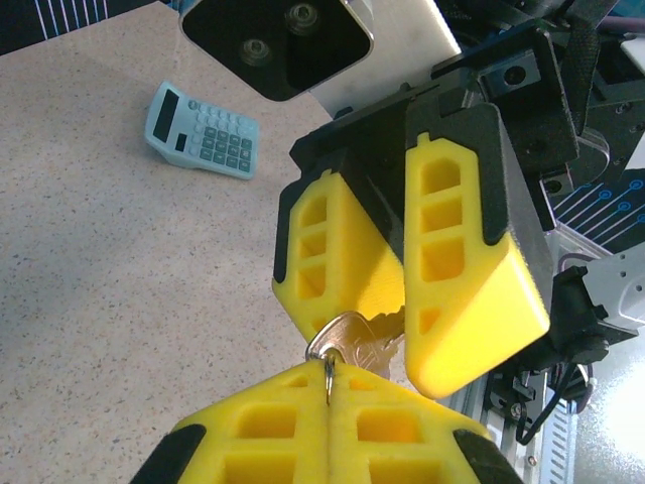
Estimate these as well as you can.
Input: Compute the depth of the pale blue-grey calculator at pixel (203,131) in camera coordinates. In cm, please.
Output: Around 52.6cm.
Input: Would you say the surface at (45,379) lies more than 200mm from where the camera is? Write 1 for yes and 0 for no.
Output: 1
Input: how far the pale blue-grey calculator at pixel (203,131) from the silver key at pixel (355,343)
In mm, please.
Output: Somewhere around 484mm.
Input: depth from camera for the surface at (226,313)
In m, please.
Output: 0.418m or so.
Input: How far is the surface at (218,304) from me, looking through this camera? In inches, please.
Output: Roughly 16.6in.
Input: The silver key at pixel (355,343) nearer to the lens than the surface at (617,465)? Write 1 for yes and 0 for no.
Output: 1
